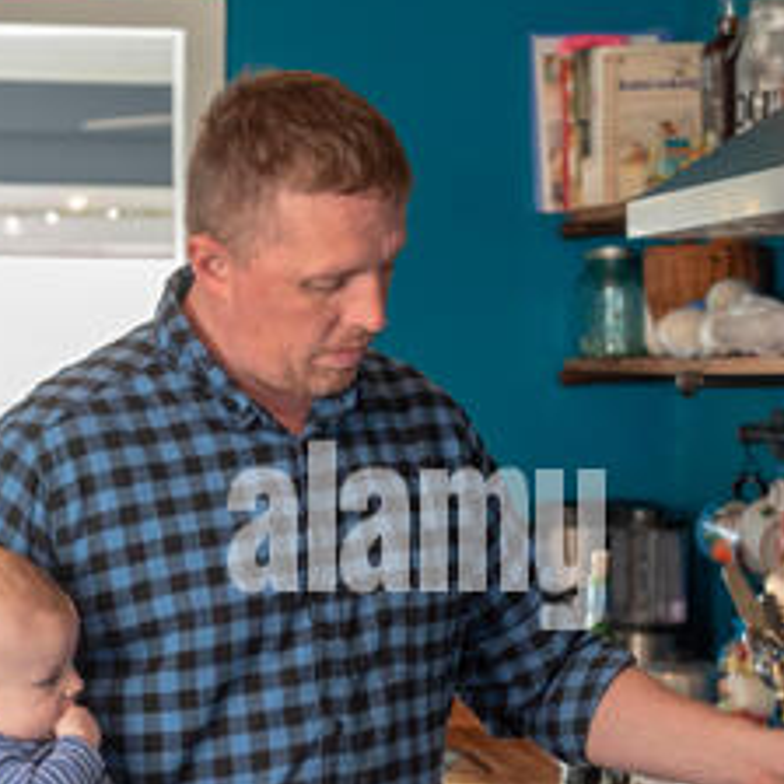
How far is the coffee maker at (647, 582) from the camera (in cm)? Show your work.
Edges: (648, 503), (647, 666)
True size ≈ 30.2 cm
Size in the image = √((648 - 647)² + (666 - 503)²) = 163 px
Focal length ≈ 2030 px
Distance from the camera = focal length · true size / size in the image = 2030 · 30.2 / 163 = 376.1 cm
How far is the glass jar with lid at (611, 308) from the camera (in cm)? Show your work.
Edges: (611, 244), (611, 357)
True size ≈ 20.7 cm
Size in the image = 357 - 244 = 113 px
Distance from the camera = focal length · true size / size in the image = 2030 · 20.7 / 113 = 371.9 cm
